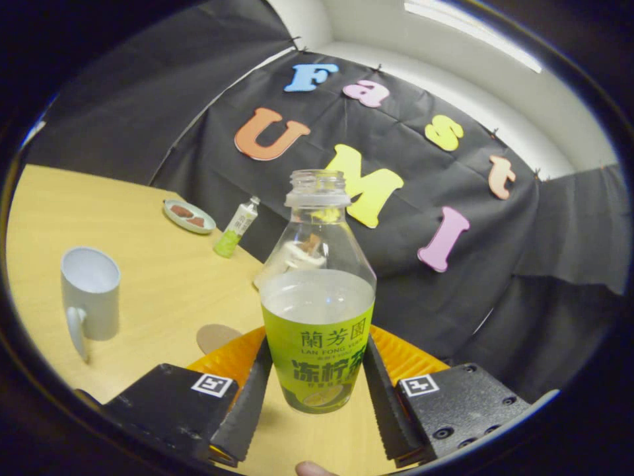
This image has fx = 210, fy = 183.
What's the distance from my viewpoint to the wooden table @ <156, 277>?
(A) 20 centimetres
(B) 32 centimetres
(C) 8 centimetres
(D) 13 centimetres
(B)
At what distance from the camera does the round coaster @ <216, 336> appear?
(A) 62 centimetres
(B) 30 centimetres
(C) 43 centimetres
(D) 90 centimetres
(B)
How far away does the small plate @ <188, 216> sit from the point where this was shot?
(A) 40 centimetres
(B) 23 centimetres
(C) 68 centimetres
(D) 14 centimetres
(C)
How far back from the lens is point <378, 351>?
(A) 7 centimetres
(B) 10 centimetres
(B)
How far away does point <328, 219> sit from the point where this was shot?
(A) 7 centimetres
(B) 4 centimetres
(C) 10 centimetres
(C)
Distance from the wooden table @ <156, 277> to the small plate @ <188, 216>?
(A) 44 centimetres
(B) 63 centimetres
(A)
